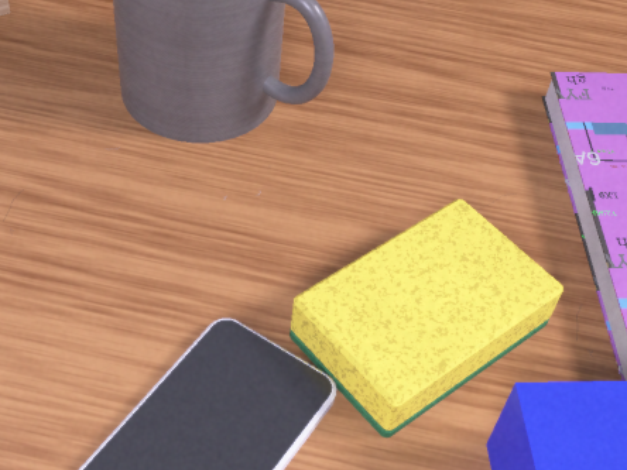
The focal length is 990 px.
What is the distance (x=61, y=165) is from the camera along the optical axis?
525mm

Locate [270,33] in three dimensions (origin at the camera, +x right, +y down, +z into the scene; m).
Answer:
(-0.022, -0.104, 0.514)

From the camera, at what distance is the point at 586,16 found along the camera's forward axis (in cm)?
64.8

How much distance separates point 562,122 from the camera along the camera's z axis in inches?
22.08

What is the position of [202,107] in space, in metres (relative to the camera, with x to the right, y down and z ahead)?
(-0.059, -0.067, 0.525)

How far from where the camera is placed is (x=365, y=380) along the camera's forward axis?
424 mm

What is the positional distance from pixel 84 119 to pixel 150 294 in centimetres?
12.9

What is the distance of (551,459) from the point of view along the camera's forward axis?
37.9 cm

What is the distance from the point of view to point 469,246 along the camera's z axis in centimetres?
47.3

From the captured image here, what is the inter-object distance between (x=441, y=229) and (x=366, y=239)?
0.047 metres

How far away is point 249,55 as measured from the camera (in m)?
0.511

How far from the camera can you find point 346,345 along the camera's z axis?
430 mm

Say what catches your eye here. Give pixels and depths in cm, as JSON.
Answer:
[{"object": "mug", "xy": [208, 24], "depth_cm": 48.4}]
